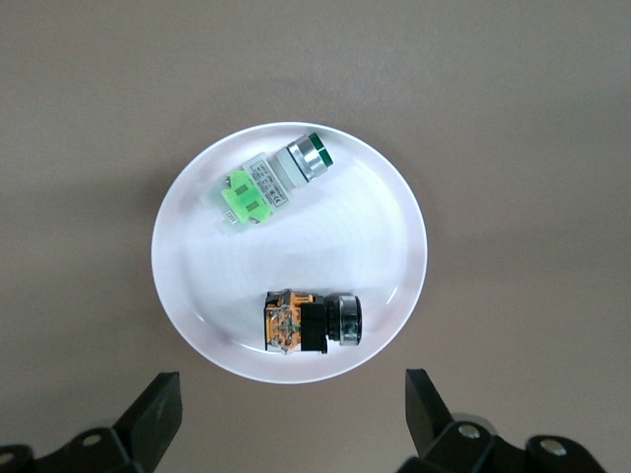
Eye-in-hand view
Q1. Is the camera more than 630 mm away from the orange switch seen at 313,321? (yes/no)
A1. No.

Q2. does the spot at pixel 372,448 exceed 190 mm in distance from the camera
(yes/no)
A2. Yes.

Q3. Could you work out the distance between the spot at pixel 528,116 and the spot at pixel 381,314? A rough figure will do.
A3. 174 mm.

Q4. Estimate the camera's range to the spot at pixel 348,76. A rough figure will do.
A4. 245 mm.

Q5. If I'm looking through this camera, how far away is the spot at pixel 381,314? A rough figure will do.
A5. 285 mm.

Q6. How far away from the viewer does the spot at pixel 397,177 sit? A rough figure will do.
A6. 249 mm.

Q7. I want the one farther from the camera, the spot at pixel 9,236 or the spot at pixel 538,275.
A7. The spot at pixel 538,275.

